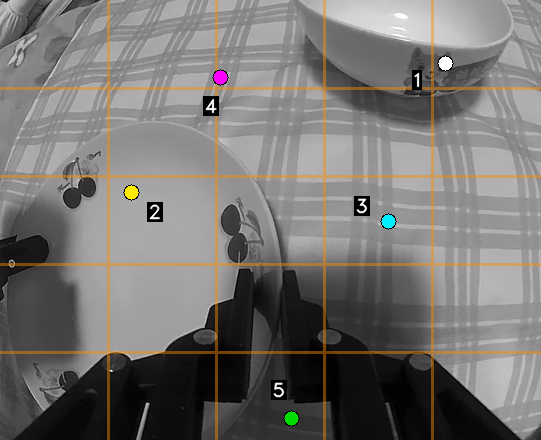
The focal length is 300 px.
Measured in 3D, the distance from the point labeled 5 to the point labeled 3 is 0.105 metres.
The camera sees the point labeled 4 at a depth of 0.187 metres.
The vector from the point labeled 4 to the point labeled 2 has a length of 0.098 metres.
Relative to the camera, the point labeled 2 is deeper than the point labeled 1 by 0.063 metres.
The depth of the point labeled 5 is 0.117 metres.
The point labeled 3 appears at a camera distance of 0.136 metres.
